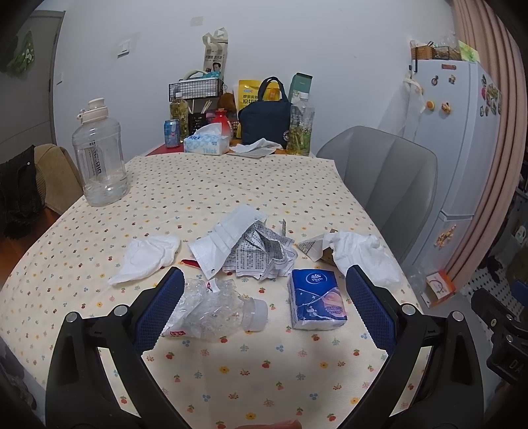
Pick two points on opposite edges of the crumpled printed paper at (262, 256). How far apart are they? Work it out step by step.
Real size ≈ 6.0 cm
Opposite edges: (250, 276), (278, 233)
Size in pixels = sqrt((278 - 250)^2 + (276 - 233)^2) = 51 px
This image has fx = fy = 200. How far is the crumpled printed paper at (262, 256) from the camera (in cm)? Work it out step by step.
Distance from the camera = focal length * real size / size in pixels = 200 * 6.0 / 51 = 23.5 cm
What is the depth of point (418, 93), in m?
0.782
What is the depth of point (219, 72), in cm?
80.4
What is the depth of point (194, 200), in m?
0.383
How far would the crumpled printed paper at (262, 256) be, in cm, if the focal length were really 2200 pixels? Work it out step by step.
Distance from the camera = focal length * real size / size in pixels = 2200 * 6.0 / 51 = 258.8 cm
